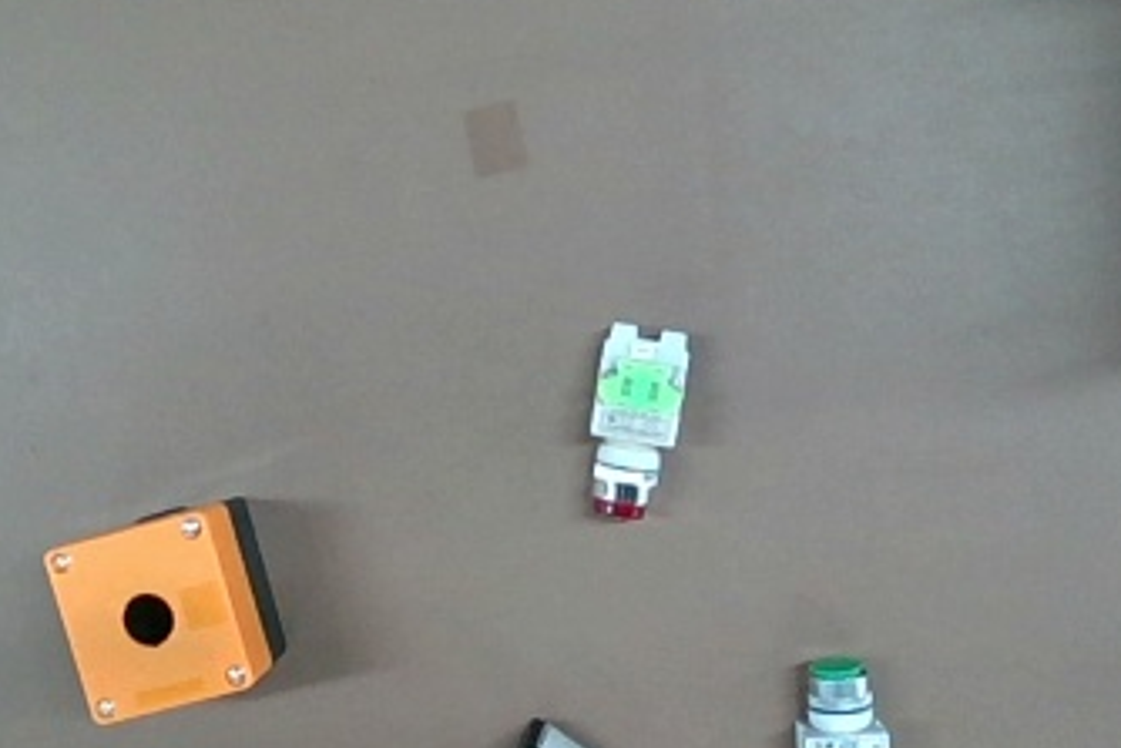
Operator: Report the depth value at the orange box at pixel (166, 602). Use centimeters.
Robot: Depth: 53.3 centimeters.
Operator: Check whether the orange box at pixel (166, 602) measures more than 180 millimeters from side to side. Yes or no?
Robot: no
